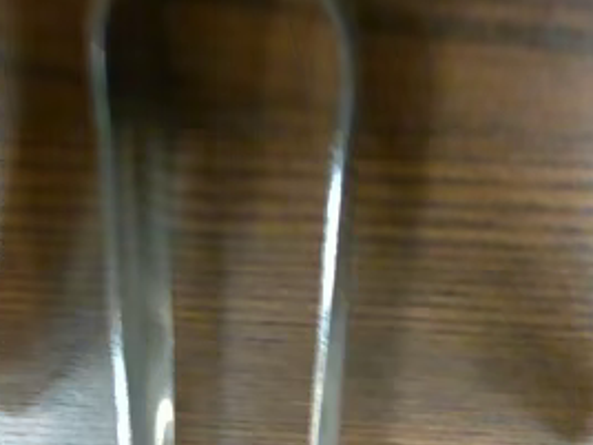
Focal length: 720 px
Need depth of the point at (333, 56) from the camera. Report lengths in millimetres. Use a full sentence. From where the picture was taken, the point at (333, 56) is about 77 mm away.
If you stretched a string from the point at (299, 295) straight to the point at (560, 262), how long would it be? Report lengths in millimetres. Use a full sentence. A string stretched from the point at (299, 295) to the point at (560, 262) would measure 32 mm.
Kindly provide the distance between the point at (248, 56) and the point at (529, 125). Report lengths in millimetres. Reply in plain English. Straight-line distance, the point at (248, 56) to the point at (529, 125): 32 mm.
